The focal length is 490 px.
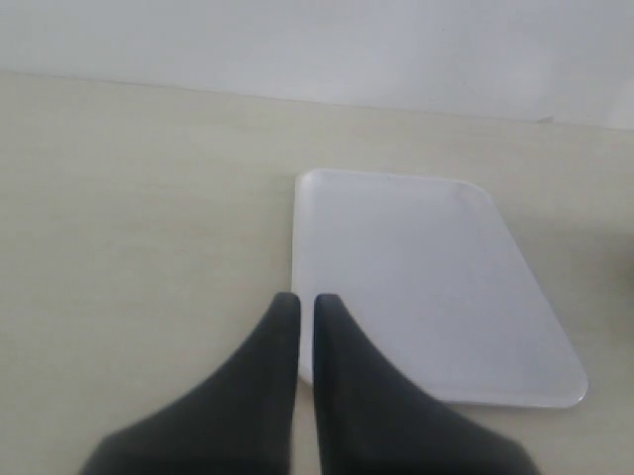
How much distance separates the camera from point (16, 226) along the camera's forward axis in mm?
403

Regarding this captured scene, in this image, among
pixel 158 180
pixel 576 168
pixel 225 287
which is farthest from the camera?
pixel 576 168

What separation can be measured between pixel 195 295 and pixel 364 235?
0.158m

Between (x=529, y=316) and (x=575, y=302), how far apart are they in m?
0.051

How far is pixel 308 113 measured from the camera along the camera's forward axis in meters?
0.651

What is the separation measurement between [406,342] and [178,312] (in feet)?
0.530

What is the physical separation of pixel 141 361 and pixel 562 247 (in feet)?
1.223

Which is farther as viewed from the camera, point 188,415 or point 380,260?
point 380,260

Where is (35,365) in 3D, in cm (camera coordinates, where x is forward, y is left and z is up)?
(30.0, 17.0, -9.1)

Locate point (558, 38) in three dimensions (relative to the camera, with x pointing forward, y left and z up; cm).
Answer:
(61.6, -30.4, 22.2)

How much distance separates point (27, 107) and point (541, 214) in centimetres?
58.7

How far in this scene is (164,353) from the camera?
0.317 metres

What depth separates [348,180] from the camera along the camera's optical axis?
507 mm

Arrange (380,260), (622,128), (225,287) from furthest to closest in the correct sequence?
(622,128)
(380,260)
(225,287)

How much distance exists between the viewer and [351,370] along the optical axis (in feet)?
0.261

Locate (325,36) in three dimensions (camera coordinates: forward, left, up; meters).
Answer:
(0.620, -0.013, 0.227)

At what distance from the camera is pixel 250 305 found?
358 millimetres

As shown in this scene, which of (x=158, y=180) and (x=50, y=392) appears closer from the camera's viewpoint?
(x=50, y=392)

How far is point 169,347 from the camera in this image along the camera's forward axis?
321mm

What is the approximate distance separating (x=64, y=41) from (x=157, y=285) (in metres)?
0.432

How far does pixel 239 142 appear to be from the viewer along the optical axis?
56.4 cm

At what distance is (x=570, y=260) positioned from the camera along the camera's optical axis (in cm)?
44.0

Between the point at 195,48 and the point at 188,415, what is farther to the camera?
the point at 195,48
